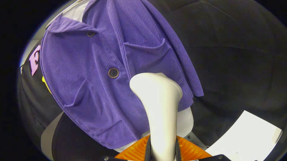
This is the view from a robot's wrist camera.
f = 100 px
Is it point <195, 26> or point <169, 140> that's farther from the camera? Answer: point <195, 26>
Now determine: point <208, 68> or point <98, 50>, which is farther from the camera? Answer: point <208, 68>
How far back from the lens is point <104, 46>? Answer: 17.4 centimetres
How far away from the viewer does point <81, 55> sit? Answer: 17.5 centimetres
How far away from the viewer does point <85, 54> sit? Answer: 17.8 centimetres
